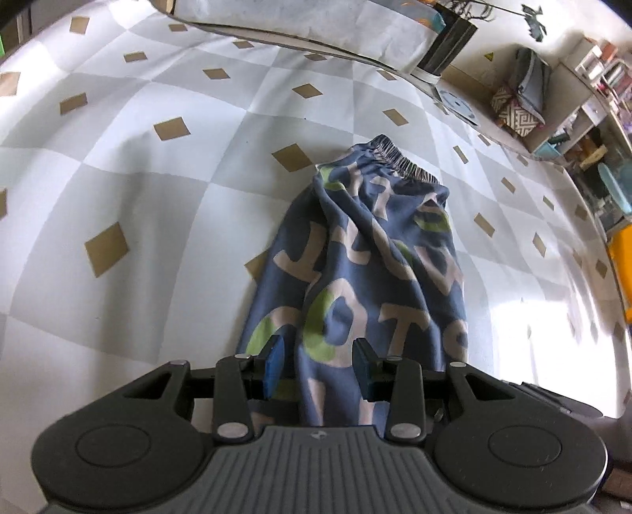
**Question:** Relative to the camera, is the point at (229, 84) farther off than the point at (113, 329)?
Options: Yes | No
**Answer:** Yes

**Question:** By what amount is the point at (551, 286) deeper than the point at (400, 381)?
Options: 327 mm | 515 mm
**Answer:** 327 mm

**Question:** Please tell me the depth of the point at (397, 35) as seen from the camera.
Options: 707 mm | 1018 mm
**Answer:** 1018 mm

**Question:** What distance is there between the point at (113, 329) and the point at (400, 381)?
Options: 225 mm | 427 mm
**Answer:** 225 mm

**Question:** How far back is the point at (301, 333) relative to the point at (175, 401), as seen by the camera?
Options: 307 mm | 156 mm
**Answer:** 156 mm

